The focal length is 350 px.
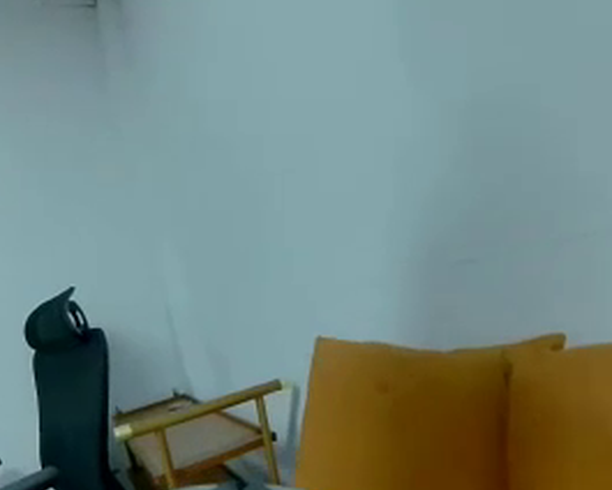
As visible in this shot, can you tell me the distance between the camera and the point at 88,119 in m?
1.28

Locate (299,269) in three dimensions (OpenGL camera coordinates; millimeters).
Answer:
(-13, -47, -696)

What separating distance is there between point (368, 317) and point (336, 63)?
41.4 centimetres

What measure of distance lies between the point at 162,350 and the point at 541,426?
4.080ft

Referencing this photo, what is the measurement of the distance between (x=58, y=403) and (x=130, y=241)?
2.178 ft

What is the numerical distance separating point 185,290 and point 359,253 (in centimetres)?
73.8

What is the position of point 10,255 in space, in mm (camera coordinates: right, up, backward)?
(-1036, 9, -977)

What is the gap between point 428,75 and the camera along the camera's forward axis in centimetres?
45.0

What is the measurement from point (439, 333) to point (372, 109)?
1.096 ft

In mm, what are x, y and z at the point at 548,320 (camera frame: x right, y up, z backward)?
(276, -72, -361)

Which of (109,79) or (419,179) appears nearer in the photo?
(419,179)

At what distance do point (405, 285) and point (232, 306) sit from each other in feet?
1.74

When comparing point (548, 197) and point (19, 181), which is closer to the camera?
point (548, 197)

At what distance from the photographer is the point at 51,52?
1.25 m

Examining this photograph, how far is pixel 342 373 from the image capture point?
516 millimetres

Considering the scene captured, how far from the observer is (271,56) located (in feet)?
2.22

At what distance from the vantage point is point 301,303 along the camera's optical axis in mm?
702

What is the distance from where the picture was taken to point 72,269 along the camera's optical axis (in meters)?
1.10

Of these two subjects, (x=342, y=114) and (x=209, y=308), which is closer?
(x=342, y=114)

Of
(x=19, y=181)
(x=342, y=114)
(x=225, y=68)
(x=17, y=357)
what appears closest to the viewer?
(x=342, y=114)

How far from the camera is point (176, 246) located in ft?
3.72

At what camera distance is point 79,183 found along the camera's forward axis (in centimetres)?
119.2

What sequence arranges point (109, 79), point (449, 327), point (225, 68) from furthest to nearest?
point (109, 79), point (225, 68), point (449, 327)
